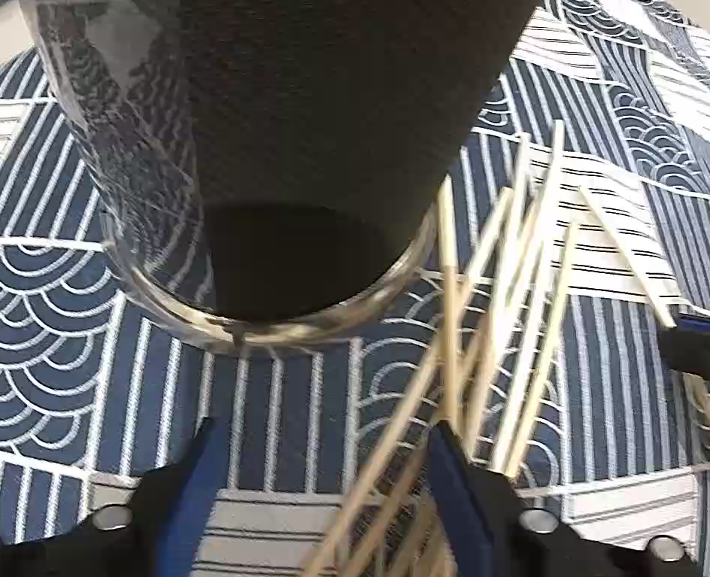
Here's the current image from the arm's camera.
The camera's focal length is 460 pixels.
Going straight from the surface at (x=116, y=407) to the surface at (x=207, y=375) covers 29 millimetres.
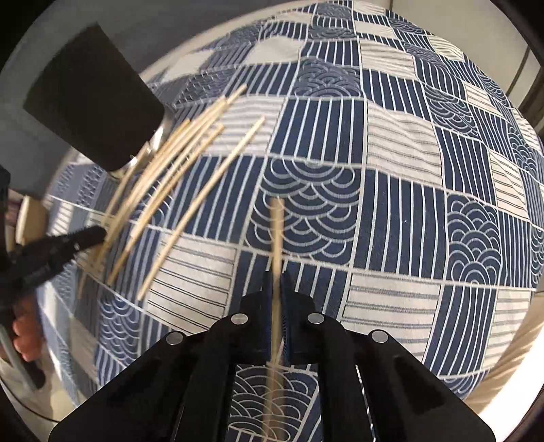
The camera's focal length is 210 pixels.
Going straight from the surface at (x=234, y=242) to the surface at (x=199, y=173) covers 71 millimetres.
